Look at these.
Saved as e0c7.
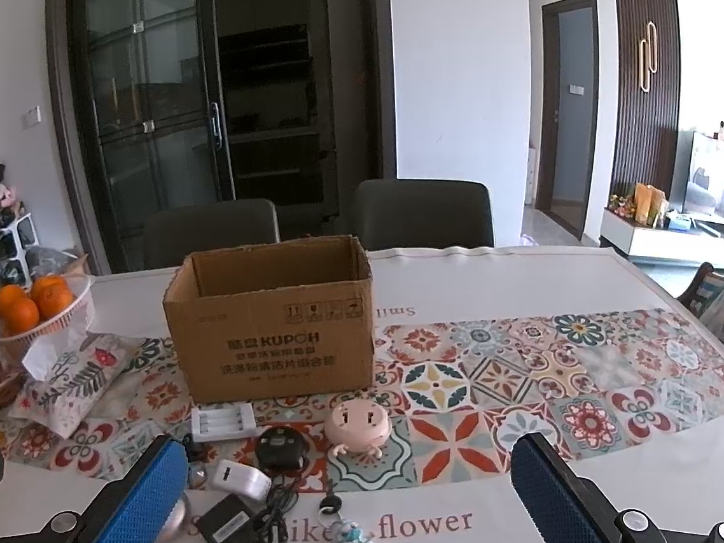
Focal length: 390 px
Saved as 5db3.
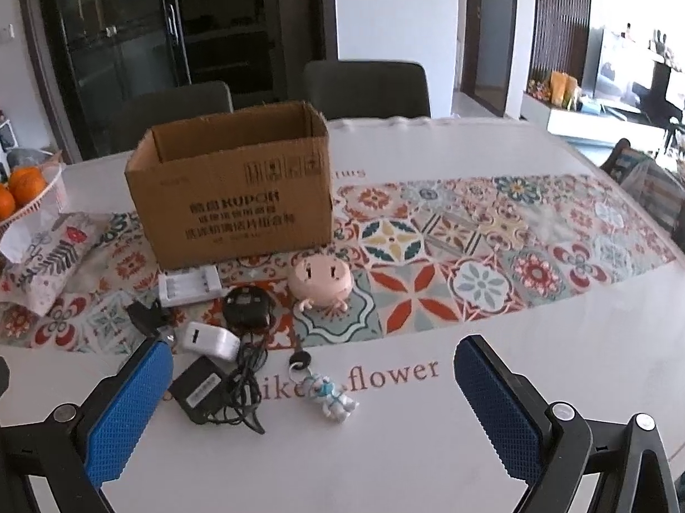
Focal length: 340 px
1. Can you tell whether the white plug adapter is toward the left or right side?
left
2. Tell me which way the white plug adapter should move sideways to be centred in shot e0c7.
right
